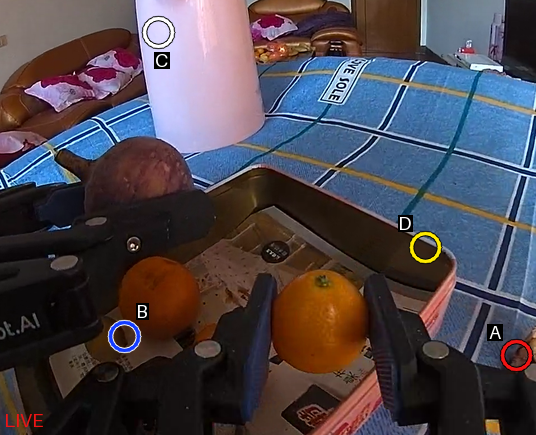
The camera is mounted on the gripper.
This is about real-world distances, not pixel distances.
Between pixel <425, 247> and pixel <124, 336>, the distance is seventeen centimetres.
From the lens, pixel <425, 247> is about fifteen centimetres away.
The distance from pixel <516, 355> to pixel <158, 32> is thirty-eight centimetres.
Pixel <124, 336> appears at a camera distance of eighteen centimetres.
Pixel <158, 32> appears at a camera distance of thirty centimetres.
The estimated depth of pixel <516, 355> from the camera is twelve centimetres.
